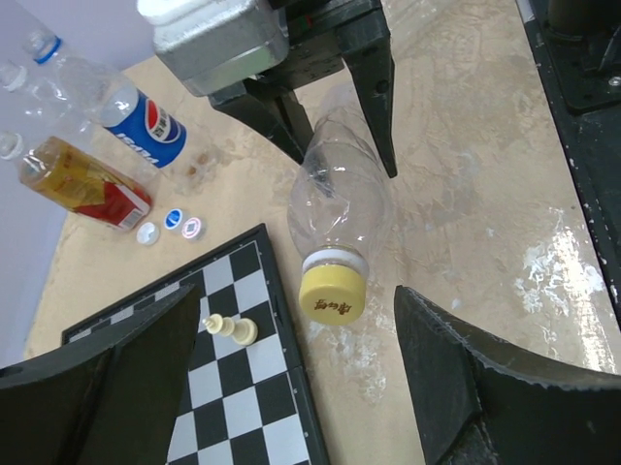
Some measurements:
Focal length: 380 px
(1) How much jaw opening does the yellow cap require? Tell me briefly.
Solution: About 2.8 cm across.
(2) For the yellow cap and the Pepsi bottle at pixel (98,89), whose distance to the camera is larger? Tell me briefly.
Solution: The Pepsi bottle, by depth.
